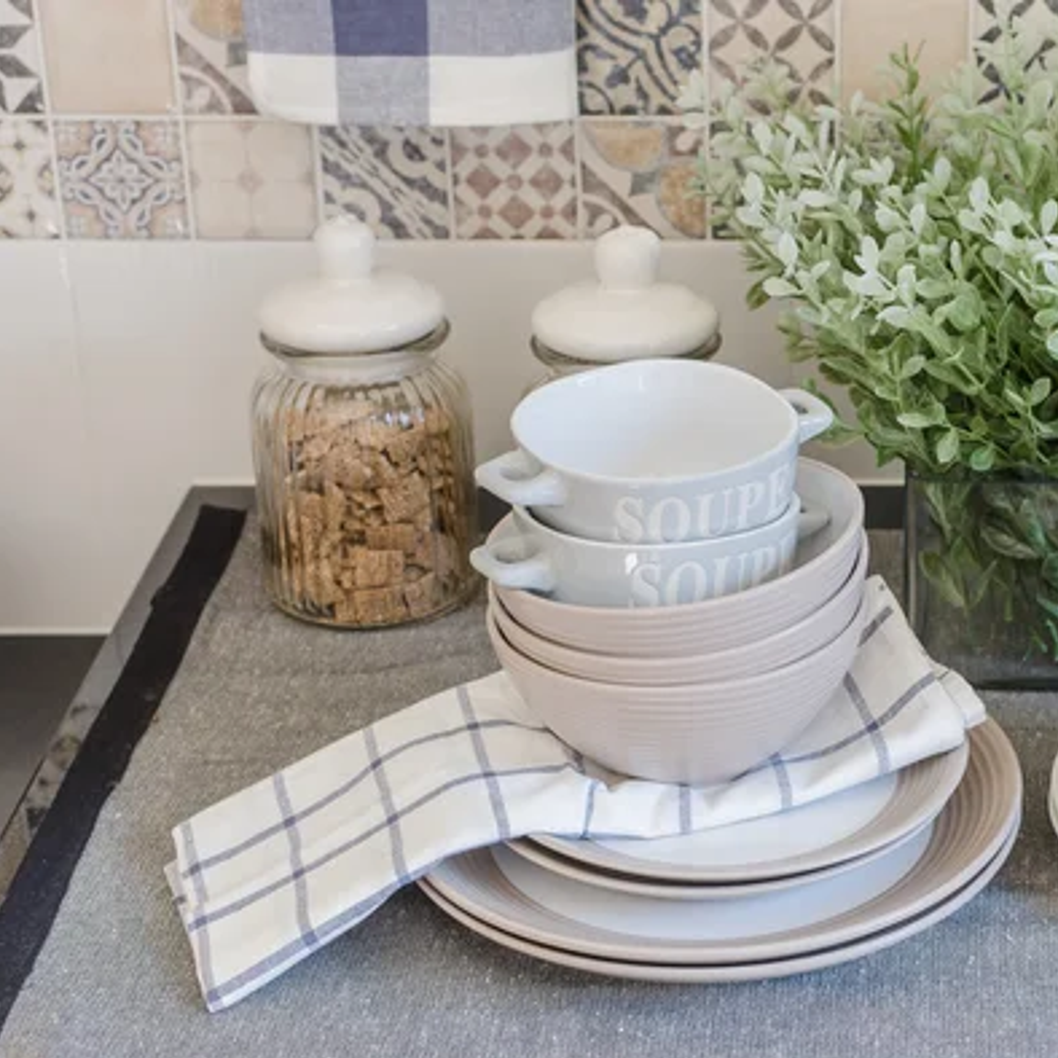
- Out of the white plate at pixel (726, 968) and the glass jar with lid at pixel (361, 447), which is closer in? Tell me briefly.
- Should be the white plate.
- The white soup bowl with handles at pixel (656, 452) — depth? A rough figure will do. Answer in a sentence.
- It's roughly 5 feet from the lens.
